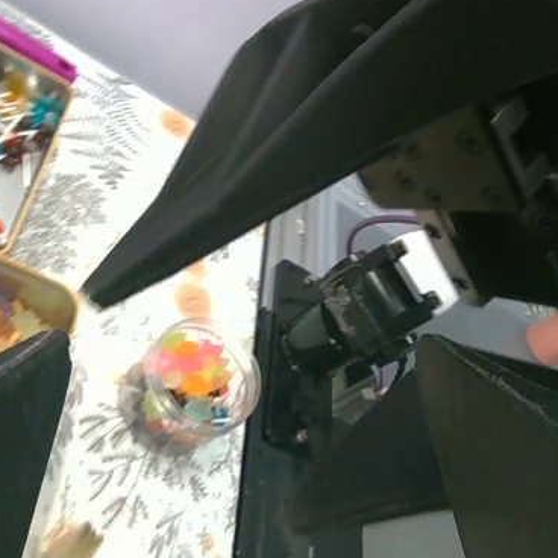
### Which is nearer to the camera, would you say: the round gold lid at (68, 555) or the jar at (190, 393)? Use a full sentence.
Between the round gold lid at (68, 555) and the jar at (190, 393), the one that comes first in depth is the round gold lid.

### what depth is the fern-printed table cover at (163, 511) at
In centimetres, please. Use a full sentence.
The z-distance from the camera to the fern-printed table cover at (163, 511) is 40.0 cm.

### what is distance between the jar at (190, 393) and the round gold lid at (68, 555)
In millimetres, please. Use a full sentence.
The actual distance between the jar at (190, 393) and the round gold lid at (68, 555) is close to 123 mm.

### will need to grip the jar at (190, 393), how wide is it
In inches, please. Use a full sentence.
The estimated width of the jar at (190, 393) is 3.9 in.

